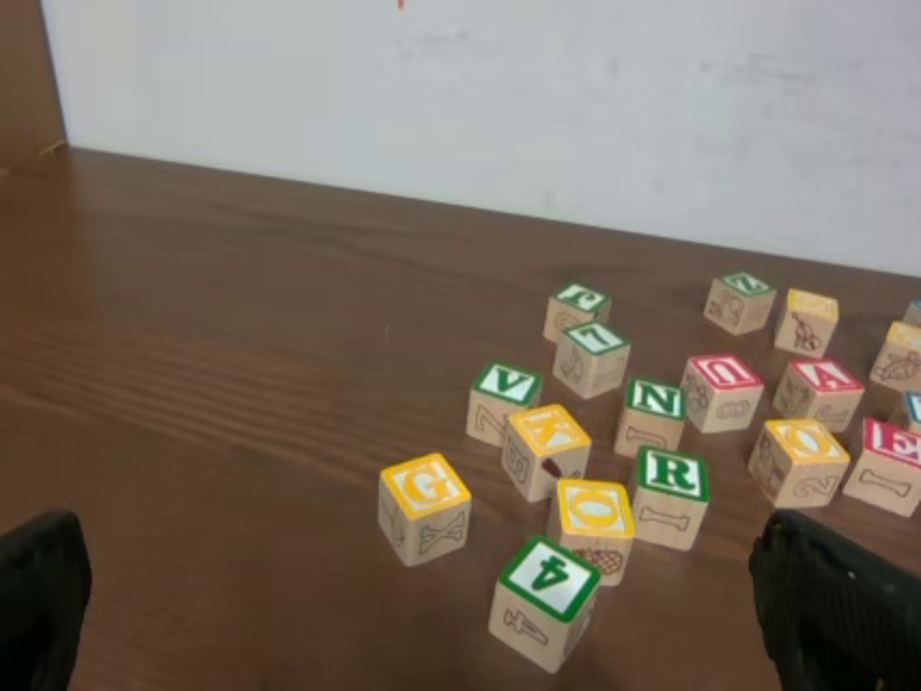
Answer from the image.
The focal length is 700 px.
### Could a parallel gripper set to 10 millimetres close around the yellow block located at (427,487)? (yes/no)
No.

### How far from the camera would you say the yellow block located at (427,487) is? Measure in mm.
293

